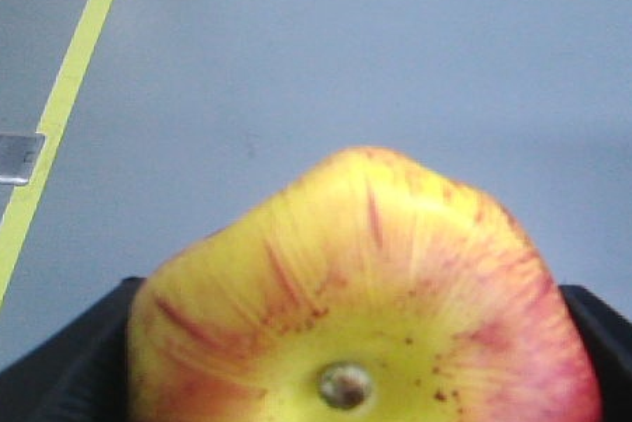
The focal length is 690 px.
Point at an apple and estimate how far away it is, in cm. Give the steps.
Pixel: (365, 349)
Edges: (128, 332), (576, 332)
Apparent span = 576 - 128 = 448 px
True span ~ 6.5 cm
Distance from the camera = focal length * true span / apparent span = 690 * 6.5 / 448 = 10.0 cm
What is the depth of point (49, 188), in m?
1.30
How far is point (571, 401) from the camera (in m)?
0.10
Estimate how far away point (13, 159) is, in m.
1.34
